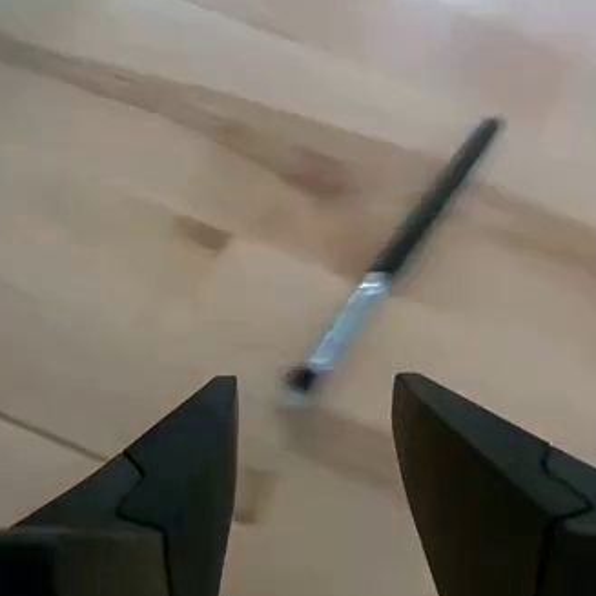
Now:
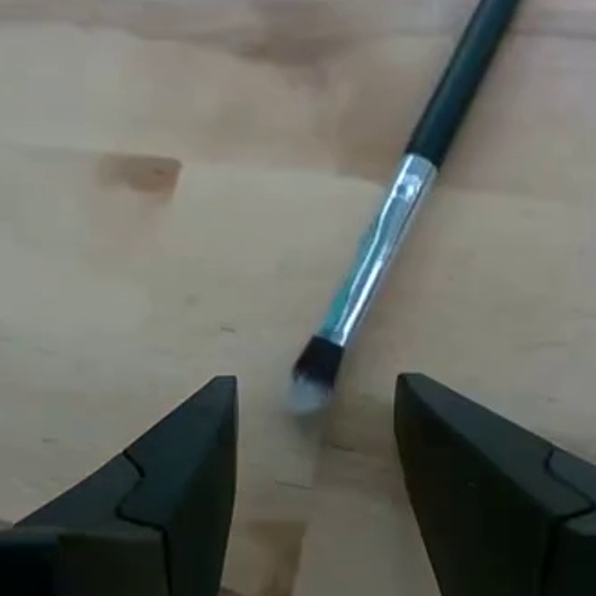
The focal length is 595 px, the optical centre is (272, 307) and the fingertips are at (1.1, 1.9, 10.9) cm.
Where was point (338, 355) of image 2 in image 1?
[313, 380]
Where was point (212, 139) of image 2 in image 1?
[253, 226]
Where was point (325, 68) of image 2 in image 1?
[332, 203]
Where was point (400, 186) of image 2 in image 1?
[364, 287]
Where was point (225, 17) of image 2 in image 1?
[277, 150]
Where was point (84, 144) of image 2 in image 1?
[163, 203]
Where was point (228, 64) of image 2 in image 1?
[274, 182]
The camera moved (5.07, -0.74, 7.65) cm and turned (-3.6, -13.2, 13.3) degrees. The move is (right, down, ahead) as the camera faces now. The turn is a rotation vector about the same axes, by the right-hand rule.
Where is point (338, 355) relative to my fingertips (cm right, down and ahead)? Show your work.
Match in image 1: (313, 380)
Lens distortion: small
With the camera's turn undone = (313, 380) rotated by (3.6, 13.2, -13.3) degrees = (466, 317)
Parallax in x = 466 − 338 = 128 px
Pixels from centre = 466 − 272 = 194 px
Depth = (focal length × move right − pixels from centre × move ahead) / parallax = (595 × 5.07 − 194 × 7.65) / 128 = (3016.65 − 1484.1) / 128 = 1532.55 / 128 = 12.0 cm
Right of the camera = (x − centre x) × depth / focal length = (338 − 272) × 12.0 / 595 = 1.3 cm
Down from the camera = (y − centre y) × depth / focal length = (355 − 307) × 12.0 / 595 = 1.0 cm
Offset = (right, down, depth) − fingertips = (1.3, 1.0, 12.0) − (1.1, 1.9, 10.9) = (0.2, -0.9, 1.1) cm
Between the fingers? maybe
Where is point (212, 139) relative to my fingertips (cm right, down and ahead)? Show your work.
Match in image 1: (253, 226)
Lens distortion: small
With the camera's turn undone = (253, 226) rotated by (3.6, 13.2, -13.3) degrees = (368, 177)
Parallax in x = 368 − 212 = 156 px
Pixels from centre = 368 − 272 = 96 px
Depth = (focal length × move right − pixels from centre × move ahead) / parallax = (595 × 5.07 − 96 × 7.65) / 156 = (3016.65 − 734.4) / 156 = 2282.25 / 156 = 14.6 cm
Right of the camera = (x − centre x) × depth / focal length = (212 − 272) × 14.6 / 595 = -1.5 cm
Down from the camera = (y − centre y) × depth / focal length = (139 − 307) × 14.6 / 595 = -4.1 cm
Offset = (right, down, depth) − fingertips = (-1.5, -4.1, 14.6) − (1.1, 1.9, 10.9) = (-2.6, -6.0, 3.7) cm
Between the fingers? no
